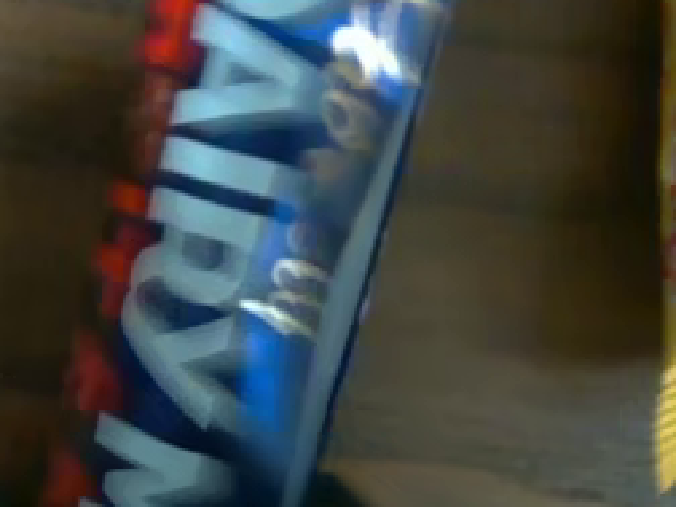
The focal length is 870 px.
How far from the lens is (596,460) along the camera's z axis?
0.379 feet

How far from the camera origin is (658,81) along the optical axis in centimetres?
10.9

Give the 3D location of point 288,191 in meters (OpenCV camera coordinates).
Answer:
(-0.004, -0.005, 0.069)

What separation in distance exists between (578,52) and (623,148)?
1.3 centimetres

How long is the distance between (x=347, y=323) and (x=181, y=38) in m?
0.027

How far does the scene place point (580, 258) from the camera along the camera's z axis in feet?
0.360

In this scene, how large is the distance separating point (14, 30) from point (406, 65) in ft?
0.136

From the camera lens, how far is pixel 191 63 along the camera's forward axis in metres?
0.068

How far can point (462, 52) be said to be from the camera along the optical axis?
0.331ft

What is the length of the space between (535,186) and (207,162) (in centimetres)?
5.0

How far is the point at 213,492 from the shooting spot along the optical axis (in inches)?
2.72

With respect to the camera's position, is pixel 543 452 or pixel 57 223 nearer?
pixel 57 223

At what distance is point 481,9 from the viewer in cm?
10.1

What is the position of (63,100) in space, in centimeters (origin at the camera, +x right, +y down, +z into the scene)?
(-2.9, -1.6, 8.8)

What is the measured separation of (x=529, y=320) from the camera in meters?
0.109

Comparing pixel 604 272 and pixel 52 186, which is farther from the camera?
pixel 604 272

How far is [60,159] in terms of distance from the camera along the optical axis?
0.089 meters

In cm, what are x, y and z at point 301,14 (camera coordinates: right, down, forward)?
(-0.3, -1.8, 6.8)

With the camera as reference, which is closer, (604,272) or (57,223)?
(57,223)

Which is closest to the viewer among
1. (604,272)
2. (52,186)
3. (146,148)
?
(146,148)

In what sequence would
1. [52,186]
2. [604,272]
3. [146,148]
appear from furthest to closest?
[604,272] → [52,186] → [146,148]

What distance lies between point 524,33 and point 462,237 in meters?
0.024

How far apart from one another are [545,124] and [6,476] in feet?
0.239
